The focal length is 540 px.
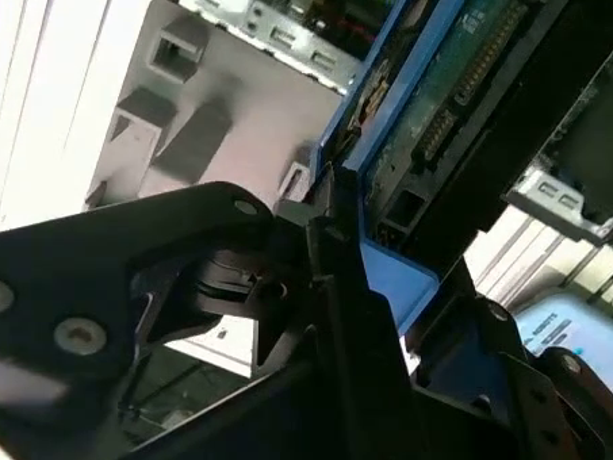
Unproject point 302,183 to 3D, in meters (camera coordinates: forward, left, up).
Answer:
(0.463, 0.003, 0.039)

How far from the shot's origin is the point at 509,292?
53.7 cm

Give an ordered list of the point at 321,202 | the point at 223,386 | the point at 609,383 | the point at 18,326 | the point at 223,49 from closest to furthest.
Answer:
the point at 18,326 < the point at 321,202 < the point at 223,49 < the point at 609,383 < the point at 223,386

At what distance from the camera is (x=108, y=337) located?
6.9 centimetres

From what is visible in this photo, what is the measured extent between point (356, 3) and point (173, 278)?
10.39 inches

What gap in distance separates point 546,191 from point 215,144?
0.793 ft

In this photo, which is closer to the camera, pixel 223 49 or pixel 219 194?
pixel 219 194

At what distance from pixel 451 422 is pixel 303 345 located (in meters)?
0.027

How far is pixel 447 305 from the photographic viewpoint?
0.424 feet

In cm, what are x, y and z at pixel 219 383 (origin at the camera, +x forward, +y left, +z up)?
(172.1, 27.4, -49.0)

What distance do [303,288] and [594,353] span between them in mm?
528

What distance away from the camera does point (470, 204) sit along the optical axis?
122 millimetres

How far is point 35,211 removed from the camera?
530mm

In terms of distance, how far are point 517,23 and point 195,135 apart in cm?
32.4

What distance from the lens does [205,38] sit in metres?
0.423

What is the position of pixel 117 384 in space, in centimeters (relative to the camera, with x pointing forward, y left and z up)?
(6.6, 2.3, -1.9)

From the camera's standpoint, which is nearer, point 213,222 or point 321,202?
point 213,222

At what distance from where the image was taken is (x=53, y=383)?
6.2cm

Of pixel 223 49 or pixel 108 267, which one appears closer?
pixel 108 267

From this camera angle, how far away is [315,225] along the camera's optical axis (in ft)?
0.369

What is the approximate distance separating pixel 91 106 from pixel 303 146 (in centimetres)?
18.2

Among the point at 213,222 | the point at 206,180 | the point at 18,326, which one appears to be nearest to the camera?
the point at 18,326

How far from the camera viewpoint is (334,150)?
0.625 feet
